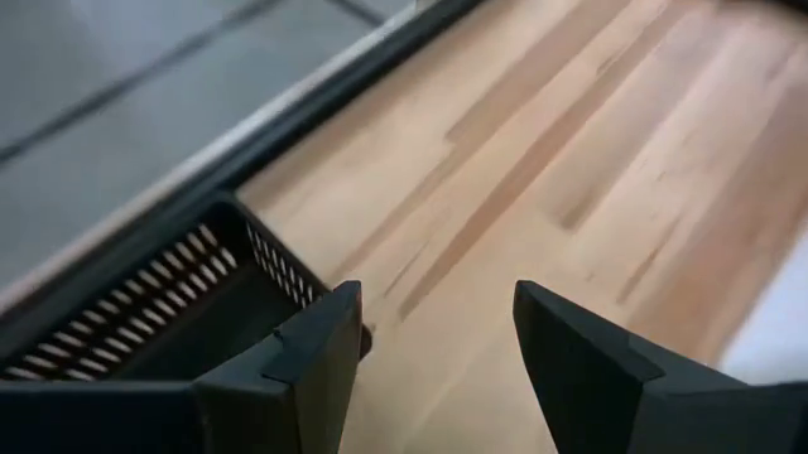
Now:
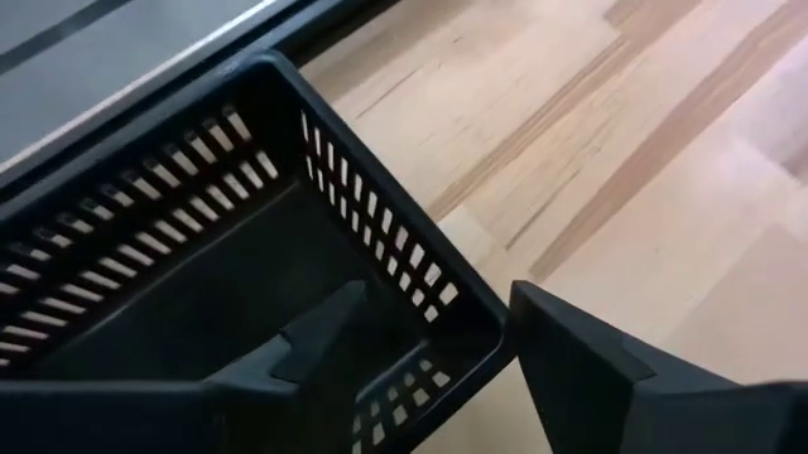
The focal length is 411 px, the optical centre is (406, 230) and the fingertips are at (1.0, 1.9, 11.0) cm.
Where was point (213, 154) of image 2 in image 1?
[193, 255]
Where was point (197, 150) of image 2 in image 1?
[183, 254]
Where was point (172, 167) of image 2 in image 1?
[167, 265]
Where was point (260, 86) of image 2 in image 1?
[217, 215]
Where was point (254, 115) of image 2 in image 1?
[218, 229]
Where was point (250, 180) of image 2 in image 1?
[218, 269]
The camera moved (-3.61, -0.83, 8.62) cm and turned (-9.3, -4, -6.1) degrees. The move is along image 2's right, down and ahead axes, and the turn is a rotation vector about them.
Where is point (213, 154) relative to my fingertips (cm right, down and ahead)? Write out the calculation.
In image 1: (193, 255)
Lens distortion: small, but the parallax is too slight for a reliable depth
Estimated depth ≈ 13.4 cm
Right of the camera = (x − centre x) × depth ÷ focal length = (213 − 406) × 13.4 ÷ 411 = -6.3 cm
Down from the camera = (y − centre y) × depth ÷ focal length = (154 − 230) × 13.4 ÷ 411 = -2.5 cm
Offset = (right, down, depth) − fingertips = (-6.3, -2.5, 13.4) − (1.0, 1.9, 11.0) = (-7.3, -4.4, 2.4) cm
Between the fingers? no
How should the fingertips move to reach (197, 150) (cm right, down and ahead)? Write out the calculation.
In image 1: (183, 254)
Lens distortion: small, but the parallax is too slight for a reliable depth
Estimated depth ≈ 13.0 cm
Right of the camera = (x − centre x) × depth ÷ focal length = (197 − 406) × 13.0 ÷ 411 = -6.6 cm
Down from the camera = (y − centre y) × depth ÷ focal length = (150 − 230) × 13.0 ÷ 411 = -2.5 cm
Offset = (right, down, depth) − fingertips = (-6.6, -2.5, 13.0) − (1.0, 1.9, 11.0) = (-7.6, -4.4, 2.0) cm
Between the fingers? no
